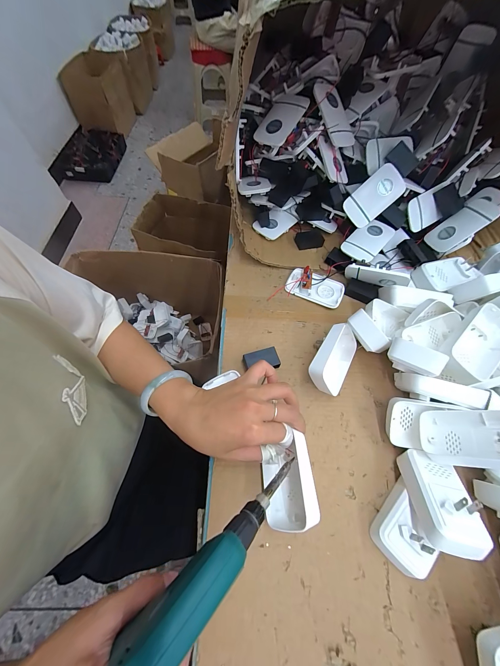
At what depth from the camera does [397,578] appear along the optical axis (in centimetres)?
26.3

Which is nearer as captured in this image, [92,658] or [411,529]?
[92,658]

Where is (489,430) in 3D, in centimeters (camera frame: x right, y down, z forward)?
(27.0, 10.9, 27.7)

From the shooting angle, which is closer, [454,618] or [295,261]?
[454,618]

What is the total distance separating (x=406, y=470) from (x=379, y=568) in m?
0.105

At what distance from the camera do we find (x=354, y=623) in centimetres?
24.5

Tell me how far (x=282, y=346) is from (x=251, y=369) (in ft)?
0.363

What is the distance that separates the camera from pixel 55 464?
8.39 inches

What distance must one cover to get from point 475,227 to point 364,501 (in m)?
0.457

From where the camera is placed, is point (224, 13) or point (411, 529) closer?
point (411, 529)

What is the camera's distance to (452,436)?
0.296 metres

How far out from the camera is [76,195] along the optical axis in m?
1.669

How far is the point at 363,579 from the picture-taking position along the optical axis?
0.261m

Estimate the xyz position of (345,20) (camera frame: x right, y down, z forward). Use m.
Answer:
(0.168, -0.549, 0.426)

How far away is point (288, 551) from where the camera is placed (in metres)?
0.268

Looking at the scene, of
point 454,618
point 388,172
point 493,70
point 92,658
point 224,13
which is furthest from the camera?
point 224,13

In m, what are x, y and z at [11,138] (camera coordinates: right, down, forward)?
(-1.076, -0.885, 1.115)

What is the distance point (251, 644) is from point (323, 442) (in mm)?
198

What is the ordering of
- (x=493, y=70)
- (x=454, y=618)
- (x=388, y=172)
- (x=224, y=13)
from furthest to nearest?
(x=224, y=13) > (x=493, y=70) > (x=388, y=172) > (x=454, y=618)

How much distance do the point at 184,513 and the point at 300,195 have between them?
59.0 cm

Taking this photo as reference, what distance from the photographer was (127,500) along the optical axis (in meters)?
0.397

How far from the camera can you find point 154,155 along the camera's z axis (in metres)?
1.312

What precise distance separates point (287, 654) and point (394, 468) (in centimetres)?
21.2
